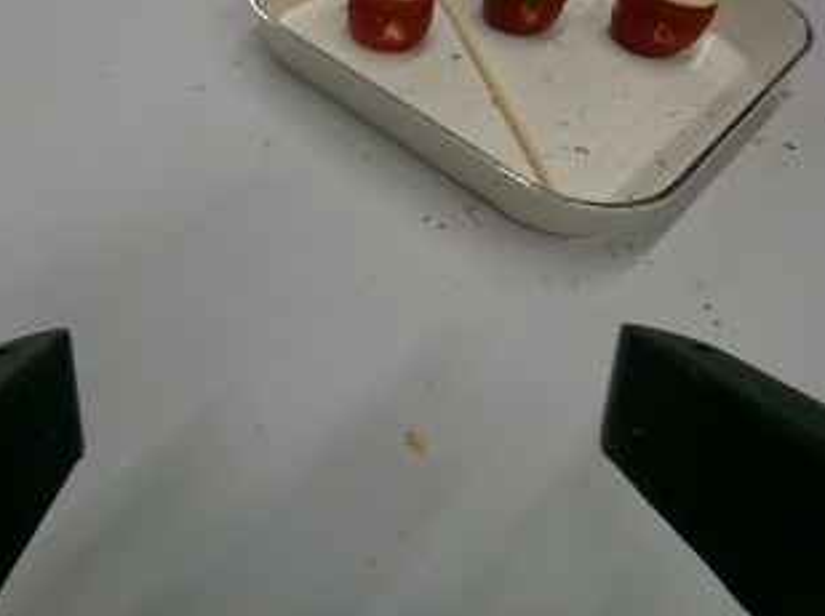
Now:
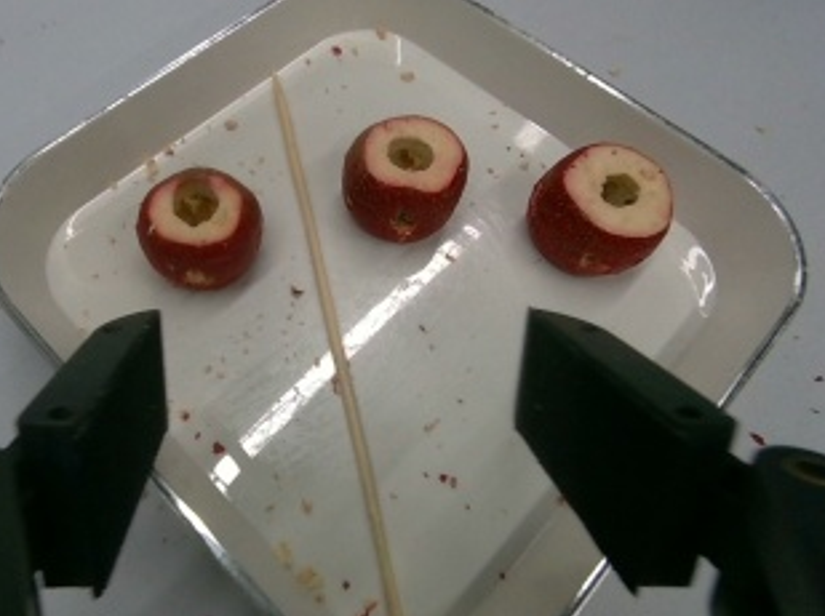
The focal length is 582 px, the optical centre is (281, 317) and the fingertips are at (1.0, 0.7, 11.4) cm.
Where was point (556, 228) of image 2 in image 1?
[637, 12]
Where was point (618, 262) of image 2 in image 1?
[683, 33]
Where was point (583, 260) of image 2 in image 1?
[657, 33]
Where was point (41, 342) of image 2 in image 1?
[311, 45]
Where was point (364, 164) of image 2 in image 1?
out of view
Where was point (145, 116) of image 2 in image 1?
out of view
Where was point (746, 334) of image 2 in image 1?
[755, 86]
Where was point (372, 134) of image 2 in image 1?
out of view
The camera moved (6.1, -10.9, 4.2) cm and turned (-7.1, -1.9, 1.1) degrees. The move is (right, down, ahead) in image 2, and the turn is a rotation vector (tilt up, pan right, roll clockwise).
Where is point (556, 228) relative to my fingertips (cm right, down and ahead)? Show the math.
Same point in image 1: (637, 12)
Lens distortion: small
Without the rotation = (637, 12) rotated by (7.1, 1.9, -1.1) degrees = (687, -103)
Disparity in y = -103 - 228 = -331 px
Pixels from centre = -103 - 317 = -420 px
Depth = (focal length × move down - pixels from centre × move ahead) / disparity = (582 × (-10.9) - (-420) × 4.2) / (-331) = (-6343.8 - (-1764)) / (-331) = -4579.8 / (-331) = 13.8 cm
Right of the camera = (x - centre x) × depth / focal length = (556 - 281) × 13.8 / 582 = 6.5 cm
Down from the camera = (y - centre y) × depth / focal length = (228 - 317) × 13.8 / 582 = -2.1 cm
From the fingertips = (right, down, depth) - fingertips = (6.5, -2.1, 13.8) - (1.0, 0.7, 11.4) = (5.5, -2.8, 2.4) cm
Between the fingers? no
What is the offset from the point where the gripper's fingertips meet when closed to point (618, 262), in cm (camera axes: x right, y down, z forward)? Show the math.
Same point in image 1: (683, 33)
Lens distortion: small
Without the rotation = (683, 33) rotated by (7.1, 1.9, -1.1) degrees = (737, -80)
Disparity in y = -80 - 262 = -342 px
Pixels from centre = -80 - 317 = -397 px
Depth = (focal length × move down - pixels from centre × move ahead) / disparity = (582 × (-10.9) - (-397) × 4.2) / (-342) = (-6343.8 - (-1667.4)) / (-342) = -4676.4 / (-342) = 13.7 cm
Right of the camera = (x - centre x) × depth / focal length = (618 - 281) × 13.7 / 582 = 7.9 cm
Down from the camera = (y - centre y) × depth / focal length = (262 - 317) × 13.7 / 582 = -1.3 cm
From the fingertips = (right, down, depth) - fingertips = (7.9, -1.3, 13.7) - (1.0, 0.7, 11.4) = (6.9, -2.0, 2.3) cm
Between the fingers? no
